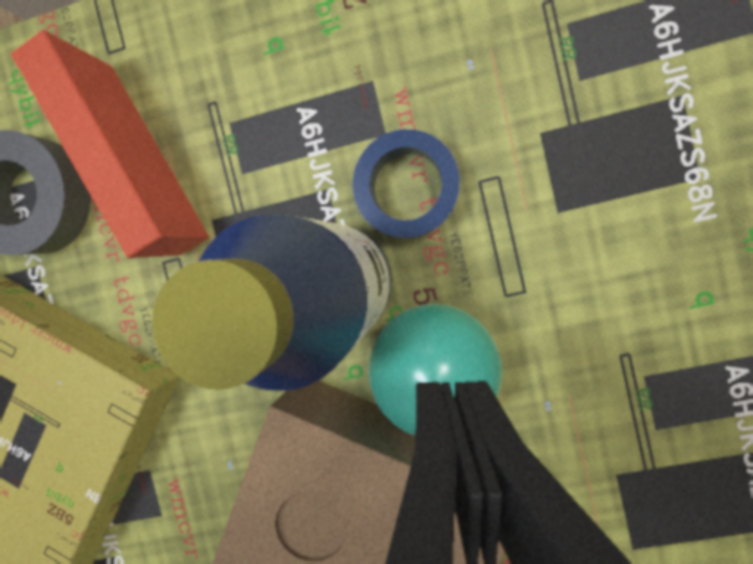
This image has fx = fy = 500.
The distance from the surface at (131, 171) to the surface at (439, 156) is 0.13 meters.
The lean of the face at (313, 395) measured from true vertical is 0 degrees.
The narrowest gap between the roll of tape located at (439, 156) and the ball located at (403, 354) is 0.03 meters.
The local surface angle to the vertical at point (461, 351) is 53 degrees.
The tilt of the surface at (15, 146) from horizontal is 0 degrees.
